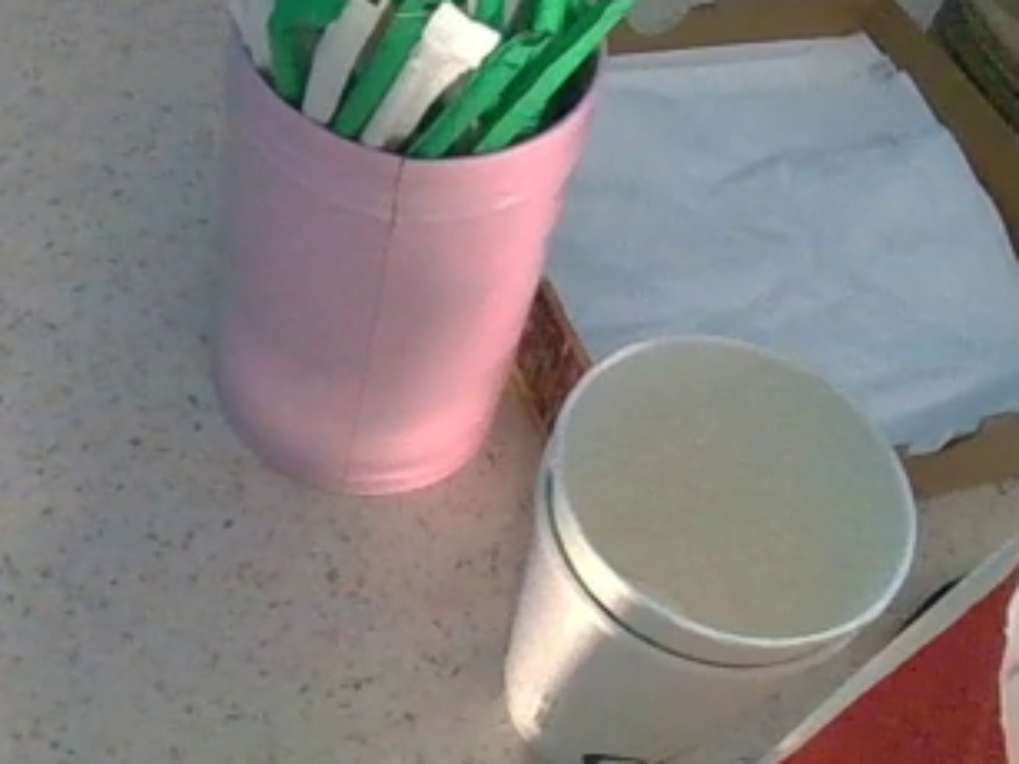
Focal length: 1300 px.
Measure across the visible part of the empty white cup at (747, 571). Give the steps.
True size ≈ 8.3 cm
Edge pixels: (533, 534), (896, 598)
Apparent size = √((896 − 533)² + (598 − 534)²) = 369 px
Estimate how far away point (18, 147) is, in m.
0.523
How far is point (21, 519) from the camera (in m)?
0.426
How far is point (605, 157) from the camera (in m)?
0.509
